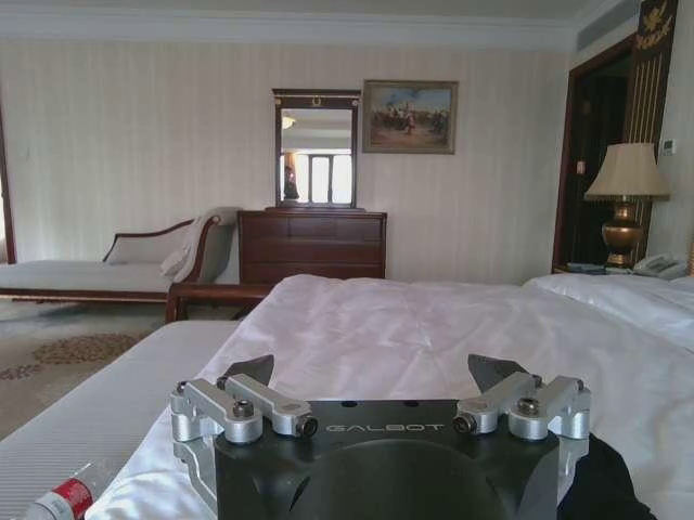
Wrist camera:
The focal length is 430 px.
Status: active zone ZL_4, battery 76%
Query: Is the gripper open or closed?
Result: Open
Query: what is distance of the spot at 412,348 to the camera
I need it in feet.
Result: 3.2 feet
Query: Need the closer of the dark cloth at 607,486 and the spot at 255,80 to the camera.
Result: The dark cloth at 607,486
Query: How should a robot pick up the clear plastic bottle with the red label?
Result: Grip its sides gently without crushing it.
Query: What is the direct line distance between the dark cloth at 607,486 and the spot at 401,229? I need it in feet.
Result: 11.1 feet
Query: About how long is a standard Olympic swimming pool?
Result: 50 metres
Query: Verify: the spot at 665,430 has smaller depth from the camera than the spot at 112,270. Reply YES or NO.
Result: YES
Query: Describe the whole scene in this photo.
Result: The photo shows a bedroom with pale striped walls, a bed with white covers and a gripper in the foreground. Along the far wall are a chaise longue, a dark wooden chest with a mirror above it, and a framed painting. A lamp and a telephone are by the bed on the right, and a plastic bottle lies at the lower left.
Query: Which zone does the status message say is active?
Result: ZL_4
